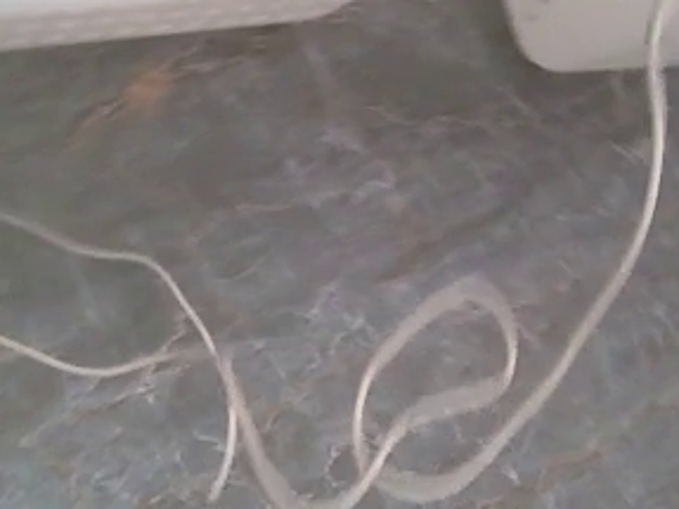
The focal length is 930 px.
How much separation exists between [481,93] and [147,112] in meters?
0.127

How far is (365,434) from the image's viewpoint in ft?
0.926

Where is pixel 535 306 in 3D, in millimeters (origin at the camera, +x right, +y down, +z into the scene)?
(69, 18, 324)

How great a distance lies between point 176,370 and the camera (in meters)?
0.264

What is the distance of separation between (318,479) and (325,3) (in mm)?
146

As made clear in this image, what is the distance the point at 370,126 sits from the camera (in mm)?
317

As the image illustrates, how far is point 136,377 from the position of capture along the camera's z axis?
0.848 feet

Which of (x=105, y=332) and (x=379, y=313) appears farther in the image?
(x=379, y=313)

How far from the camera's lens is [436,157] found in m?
0.325

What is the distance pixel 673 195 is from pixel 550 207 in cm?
6.5

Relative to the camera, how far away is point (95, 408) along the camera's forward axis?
25.1cm

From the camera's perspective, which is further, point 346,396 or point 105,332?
point 346,396

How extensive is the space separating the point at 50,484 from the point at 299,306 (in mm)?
87

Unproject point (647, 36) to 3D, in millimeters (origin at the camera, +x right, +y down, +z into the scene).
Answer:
(101, -71, 299)

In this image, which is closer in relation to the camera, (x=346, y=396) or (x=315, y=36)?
(x=346, y=396)

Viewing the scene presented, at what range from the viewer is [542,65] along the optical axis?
13.73 inches

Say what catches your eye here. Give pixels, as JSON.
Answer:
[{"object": "whitish-grey cable", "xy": [438, 488]}]

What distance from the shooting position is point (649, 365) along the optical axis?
339 mm
